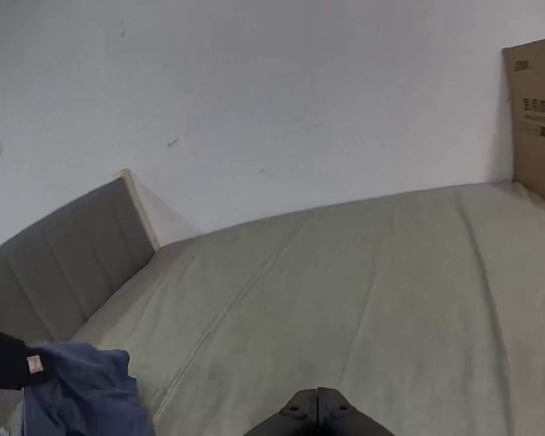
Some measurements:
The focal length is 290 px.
For the spot at (137, 89) and the spot at (437, 54), whose distance to the camera is larger? Return JSON.
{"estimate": "spot at (137, 89)"}
Which is further off, the spot at (417, 242) or the spot at (503, 148)? Return JSON.
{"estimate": "spot at (503, 148)"}
i need the depth for the spot at (417, 198)
(Unit: millimetres) Return JSON.
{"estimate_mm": 855}
Given 2000 mm, is the spot at (390, 193) nearer the camera than that? Return JSON.
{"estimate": true}
what depth is the spot at (148, 254) at
(Unit: millimetres) Return JSON.
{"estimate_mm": 1177}
Find the real distance, not the image one, between the spot at (148, 254) and the spot at (417, 198). (Unit: millimetres) Return JSON.
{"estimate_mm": 1076}
